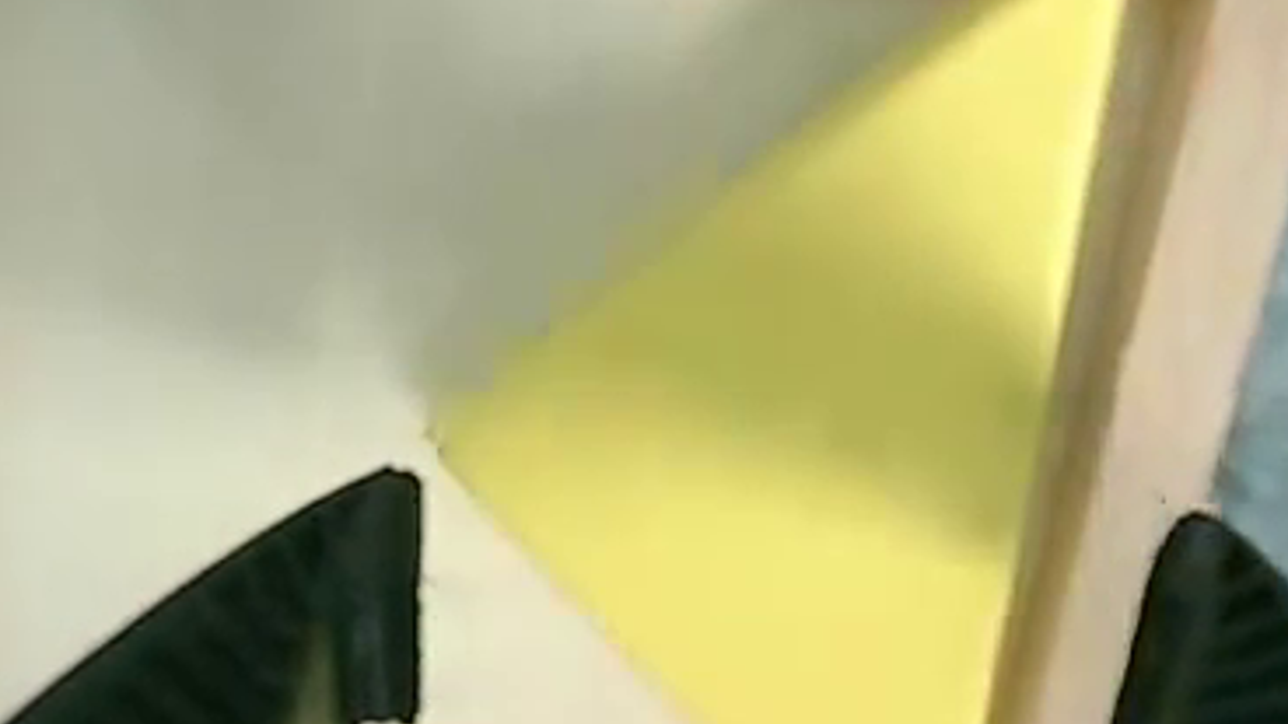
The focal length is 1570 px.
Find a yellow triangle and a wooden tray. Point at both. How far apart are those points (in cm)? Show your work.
Yellow triangle: pixel (768, 452), depth ≈ 12.4 cm
Wooden tray: pixel (232, 64), depth ≈ 13.4 cm
Offset across the image ≈ 5.4 cm
Depth offset = 13.4 − 12.4 = 1.0 cm
Straight-line distance = √(offset across the image² + depth offset²) = √(5.4² + 1.0²) = 5.5 cm
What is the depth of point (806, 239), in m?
0.118
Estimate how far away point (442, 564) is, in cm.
14.5
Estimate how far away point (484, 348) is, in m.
0.139
